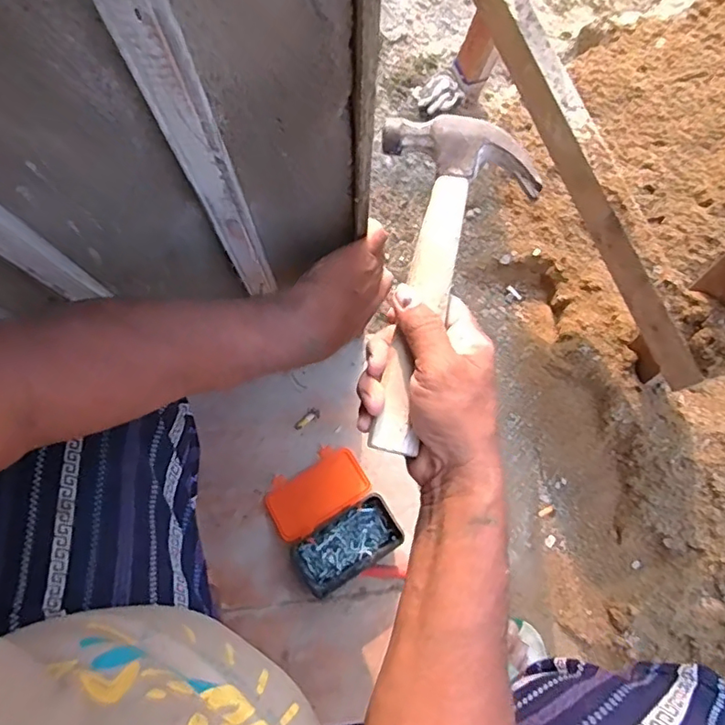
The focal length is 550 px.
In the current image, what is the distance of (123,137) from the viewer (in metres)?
0.35

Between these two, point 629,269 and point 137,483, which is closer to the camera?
point 137,483

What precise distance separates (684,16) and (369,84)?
0.92 meters

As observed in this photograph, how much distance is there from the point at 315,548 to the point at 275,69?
0.62 m

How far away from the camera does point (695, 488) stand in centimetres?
72.1

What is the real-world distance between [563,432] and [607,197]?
0.34m

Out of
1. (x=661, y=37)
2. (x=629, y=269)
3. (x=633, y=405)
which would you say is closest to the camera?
(x=629, y=269)

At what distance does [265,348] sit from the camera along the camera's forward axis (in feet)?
1.43

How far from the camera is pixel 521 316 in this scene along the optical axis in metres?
0.90

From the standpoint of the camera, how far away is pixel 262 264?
0.54 meters

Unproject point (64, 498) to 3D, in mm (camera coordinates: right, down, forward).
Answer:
(-252, 115, 468)

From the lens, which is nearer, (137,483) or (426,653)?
(426,653)

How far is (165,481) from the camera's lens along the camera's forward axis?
52.9 centimetres

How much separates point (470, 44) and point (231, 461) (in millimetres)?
780

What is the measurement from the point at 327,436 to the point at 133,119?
0.56 meters

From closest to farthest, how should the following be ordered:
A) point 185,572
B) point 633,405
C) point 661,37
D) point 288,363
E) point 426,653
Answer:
point 426,653 → point 288,363 → point 185,572 → point 633,405 → point 661,37

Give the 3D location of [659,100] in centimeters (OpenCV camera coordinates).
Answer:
(47.6, -42.0, 88.8)

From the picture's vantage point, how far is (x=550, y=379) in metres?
0.82

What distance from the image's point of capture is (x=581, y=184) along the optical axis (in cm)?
71.0

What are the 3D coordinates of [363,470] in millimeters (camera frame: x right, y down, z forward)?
(2, 159, 816)

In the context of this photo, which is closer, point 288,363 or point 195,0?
point 195,0

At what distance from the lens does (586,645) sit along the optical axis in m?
0.78

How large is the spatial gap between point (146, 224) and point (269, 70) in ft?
0.65
